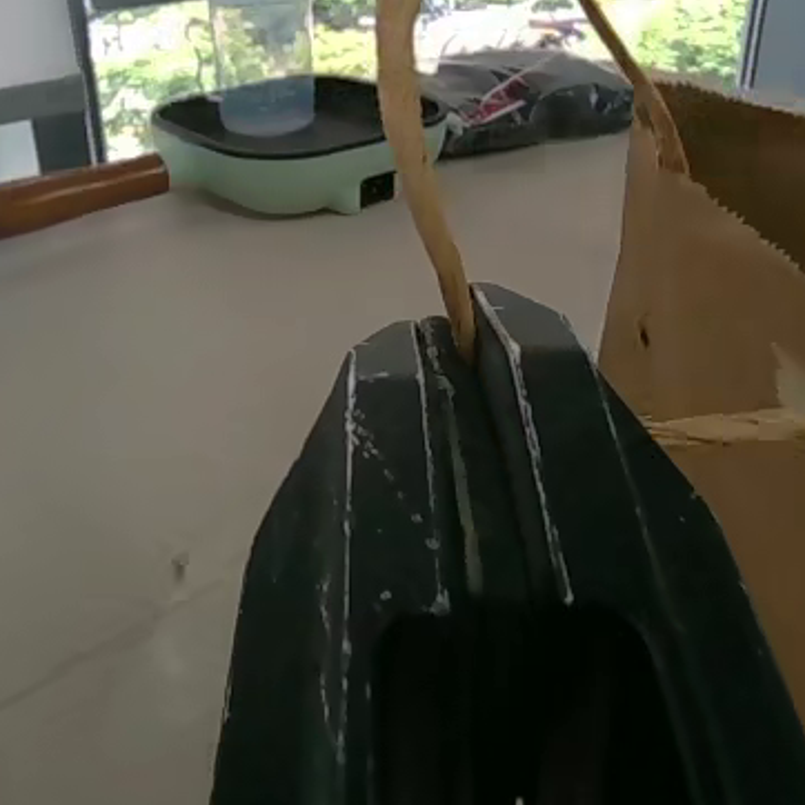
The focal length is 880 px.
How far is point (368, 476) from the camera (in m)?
0.064
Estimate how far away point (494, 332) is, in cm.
7.8
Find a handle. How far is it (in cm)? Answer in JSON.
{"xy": [14, 207], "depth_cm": 51.2}
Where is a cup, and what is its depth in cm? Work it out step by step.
Position in the image: (261, 23)
Endpoints: (216, 60), (309, 57)
Span in the image = √((309 − 216)² + (60 − 57)²) = 93 px
Physical span ≈ 6.5 cm
Distance from the camera = focal length × physical span ÷ span in the image = 880 × 6.5 ÷ 93 = 61.5 cm
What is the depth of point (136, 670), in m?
0.250
